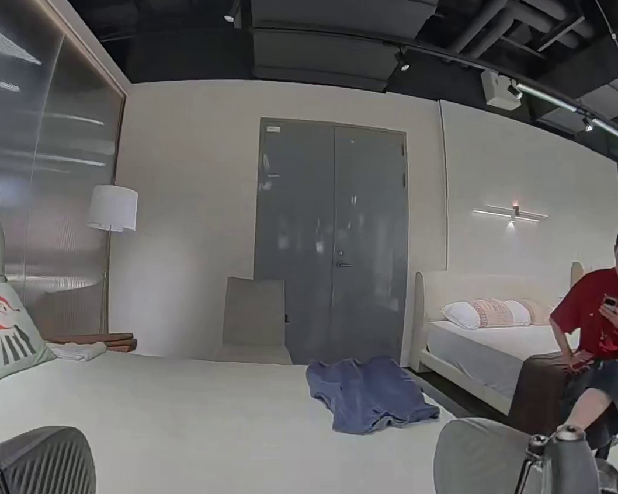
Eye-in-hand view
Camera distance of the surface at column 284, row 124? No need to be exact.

10 ft

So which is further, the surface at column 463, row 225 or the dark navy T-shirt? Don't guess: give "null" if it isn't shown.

the surface at column 463, row 225

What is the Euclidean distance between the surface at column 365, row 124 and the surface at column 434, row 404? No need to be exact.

9 ft

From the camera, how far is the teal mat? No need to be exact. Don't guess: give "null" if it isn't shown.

null

